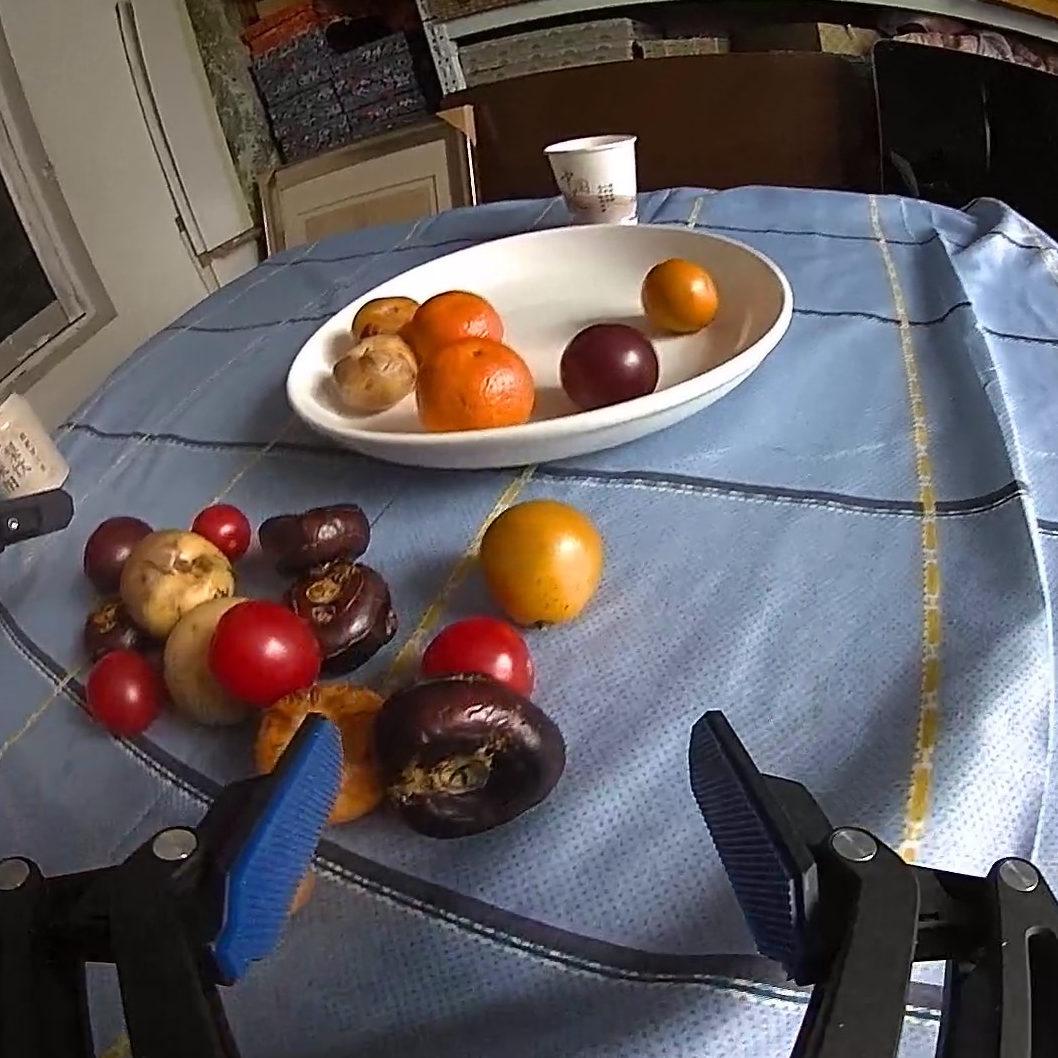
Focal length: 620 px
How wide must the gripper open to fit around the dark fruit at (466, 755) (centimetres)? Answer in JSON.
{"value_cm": 4.2}

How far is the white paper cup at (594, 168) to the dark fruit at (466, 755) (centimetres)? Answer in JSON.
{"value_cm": 44.2}

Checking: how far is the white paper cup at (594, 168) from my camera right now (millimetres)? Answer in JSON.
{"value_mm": 399}

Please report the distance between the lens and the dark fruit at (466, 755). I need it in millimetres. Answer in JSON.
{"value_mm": 132}

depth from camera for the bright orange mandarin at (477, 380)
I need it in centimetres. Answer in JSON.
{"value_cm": 22.3}

